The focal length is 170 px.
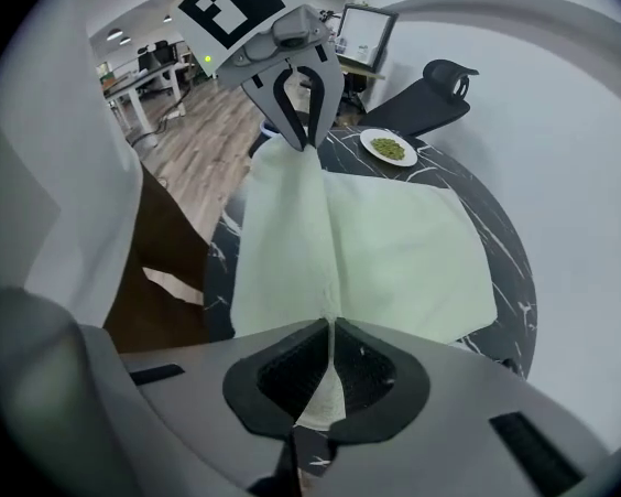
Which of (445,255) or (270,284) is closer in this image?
(270,284)

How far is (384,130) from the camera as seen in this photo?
379 millimetres

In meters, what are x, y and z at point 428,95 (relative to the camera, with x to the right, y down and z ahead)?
(0.487, -0.656, 0.436)

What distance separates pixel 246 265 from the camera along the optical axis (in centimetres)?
19.4

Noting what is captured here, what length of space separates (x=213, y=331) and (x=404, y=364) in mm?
198

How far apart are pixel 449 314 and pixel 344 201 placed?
0.246m

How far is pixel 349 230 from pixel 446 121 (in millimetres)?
557

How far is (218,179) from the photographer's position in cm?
116.5

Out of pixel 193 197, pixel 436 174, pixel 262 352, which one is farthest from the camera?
pixel 193 197

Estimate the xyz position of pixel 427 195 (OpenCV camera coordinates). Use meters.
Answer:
(0.246, -0.111, 0.290)

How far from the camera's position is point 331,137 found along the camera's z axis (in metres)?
0.342

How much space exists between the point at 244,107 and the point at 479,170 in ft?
8.374

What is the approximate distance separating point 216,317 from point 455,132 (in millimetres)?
1168

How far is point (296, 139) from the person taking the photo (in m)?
0.165

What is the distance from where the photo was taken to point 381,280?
0.210m

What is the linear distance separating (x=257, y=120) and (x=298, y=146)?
2.021m

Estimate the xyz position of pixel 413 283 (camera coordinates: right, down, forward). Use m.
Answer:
(0.146, 0.053, 0.211)

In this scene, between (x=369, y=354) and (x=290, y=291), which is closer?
(x=369, y=354)

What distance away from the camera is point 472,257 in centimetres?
23.7

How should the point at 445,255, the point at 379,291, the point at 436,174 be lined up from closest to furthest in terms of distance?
1. the point at 379,291
2. the point at 445,255
3. the point at 436,174

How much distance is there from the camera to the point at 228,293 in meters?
0.192

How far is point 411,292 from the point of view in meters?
0.205

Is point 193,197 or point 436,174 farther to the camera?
point 193,197
